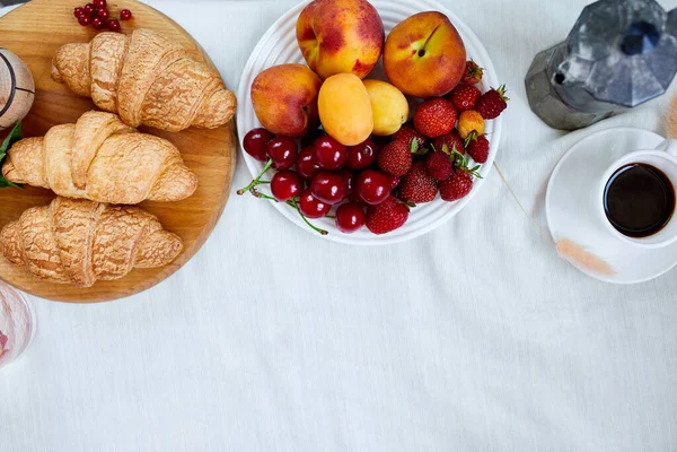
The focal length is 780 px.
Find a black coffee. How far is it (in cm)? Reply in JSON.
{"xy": [639, 200], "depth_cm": 60.3}
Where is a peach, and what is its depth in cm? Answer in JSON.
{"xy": [424, 55], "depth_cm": 57.8}
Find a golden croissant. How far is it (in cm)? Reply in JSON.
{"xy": [144, 80], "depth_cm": 59.4}
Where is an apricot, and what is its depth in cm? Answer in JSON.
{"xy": [345, 109], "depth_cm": 56.2}
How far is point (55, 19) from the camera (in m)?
0.64
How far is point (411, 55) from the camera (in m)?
0.58
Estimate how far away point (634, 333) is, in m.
0.66
